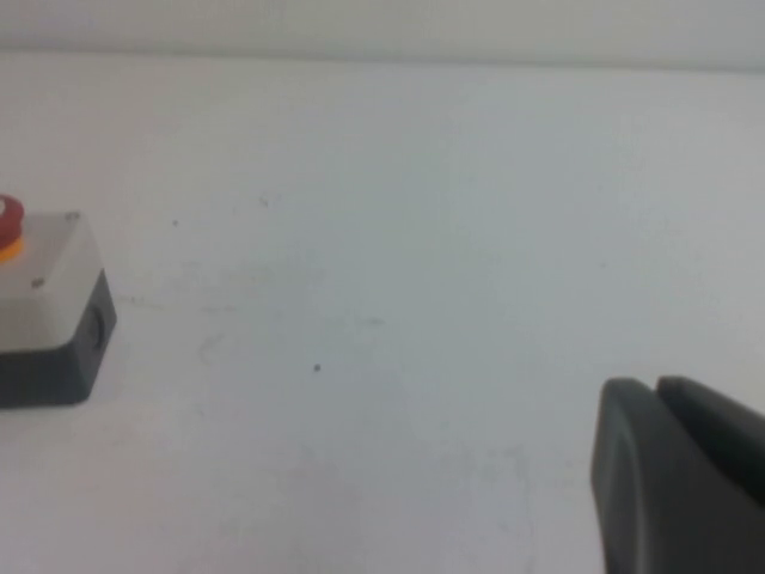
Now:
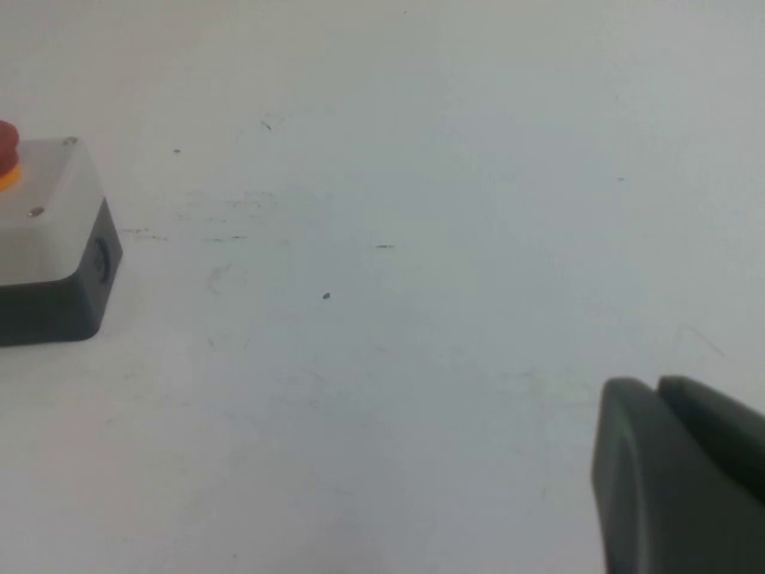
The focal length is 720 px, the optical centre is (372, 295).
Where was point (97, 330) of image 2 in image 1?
[88, 395]
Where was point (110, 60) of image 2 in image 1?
[112, 132]
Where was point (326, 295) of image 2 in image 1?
[316, 368]
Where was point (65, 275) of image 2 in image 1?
[60, 342]
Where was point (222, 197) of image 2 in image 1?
[216, 268]
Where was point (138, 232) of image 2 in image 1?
[132, 301]
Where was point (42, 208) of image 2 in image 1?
[42, 279]
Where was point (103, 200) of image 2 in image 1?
[101, 271]
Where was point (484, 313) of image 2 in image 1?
[469, 389]
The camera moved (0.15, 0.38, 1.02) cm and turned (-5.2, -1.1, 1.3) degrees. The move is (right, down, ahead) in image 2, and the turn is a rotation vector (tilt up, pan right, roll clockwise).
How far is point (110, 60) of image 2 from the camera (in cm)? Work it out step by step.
Same point in image 1: (112, 132)
Lens distortion: small
Corrected for the turn = (112, 132) rotated by (5.2, 1.1, -1.3) degrees = (117, 69)
Shift in y = 69 - 60 = 9 px, too small to triangulate
Depth: about 56.5 cm
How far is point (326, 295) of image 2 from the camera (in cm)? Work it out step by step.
Same point in image 1: (316, 368)
Lens distortion: small
Corrected for the turn = (316, 368) rotated by (5.2, 1.1, -1.3) degrees = (331, 303)
Shift in y = 303 - 295 = 8 px, too small to triangulate
Depth: about 33.9 cm
